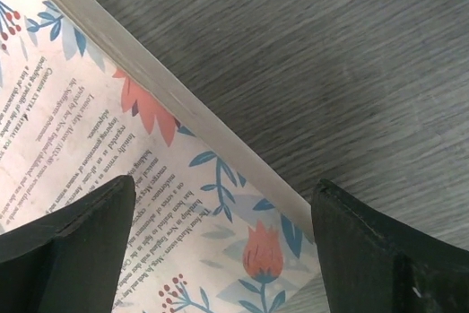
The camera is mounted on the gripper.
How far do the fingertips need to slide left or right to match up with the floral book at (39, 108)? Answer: Around 75 mm left.
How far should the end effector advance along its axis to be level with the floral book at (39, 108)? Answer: The floral book at (39, 108): 30 mm.
